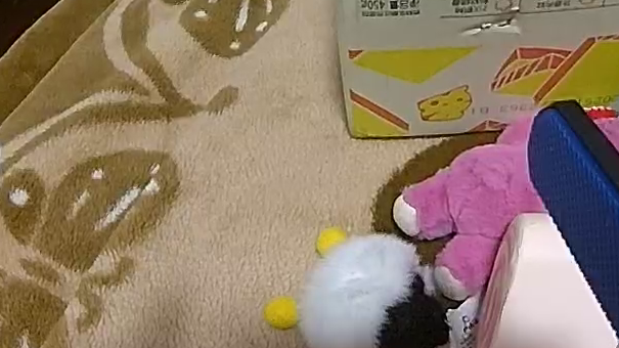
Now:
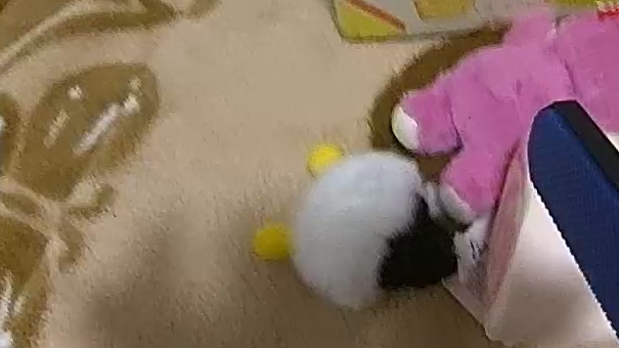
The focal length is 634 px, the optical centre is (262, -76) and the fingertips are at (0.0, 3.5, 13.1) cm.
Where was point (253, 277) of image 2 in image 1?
[261, 344]
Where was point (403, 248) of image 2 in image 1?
[401, 320]
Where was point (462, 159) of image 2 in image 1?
[457, 243]
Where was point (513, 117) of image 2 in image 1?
[503, 205]
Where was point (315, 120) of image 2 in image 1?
[323, 206]
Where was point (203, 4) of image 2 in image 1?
[222, 101]
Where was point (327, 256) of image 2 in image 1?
[331, 325]
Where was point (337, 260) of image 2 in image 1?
[339, 329]
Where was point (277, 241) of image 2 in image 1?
[285, 311]
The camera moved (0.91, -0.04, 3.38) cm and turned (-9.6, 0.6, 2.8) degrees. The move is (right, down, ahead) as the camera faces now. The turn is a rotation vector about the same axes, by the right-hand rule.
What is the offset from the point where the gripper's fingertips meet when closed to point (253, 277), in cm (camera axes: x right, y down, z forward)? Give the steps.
In image 1: (261, 344)
Lens distortion: too large to triangulate
Estimated depth ~ 23.4 cm
Right of the camera ~ -0.4 cm
Down from the camera ~ 14.7 cm
From the fingertips = (right, down, depth) - fingertips = (-0.4, 14.7, 23.4) - (0.0, 3.5, 13.1) = (-0.4, 11.2, 10.3) cm
Would closing now pinch that exact spot? no
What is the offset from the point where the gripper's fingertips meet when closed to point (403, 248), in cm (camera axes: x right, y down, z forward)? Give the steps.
In image 1: (401, 320)
Lens distortion: too large to triangulate
Estimated depth ~ 20.2 cm
Right of the camera ~ 5.1 cm
Down from the camera ~ 11.6 cm
From the fingertips = (right, down, depth) - fingertips = (5.1, 11.6, 20.2) - (0.0, 3.5, 13.1) = (5.1, 8.1, 7.1) cm
Would closing now pinch that exact spot? no
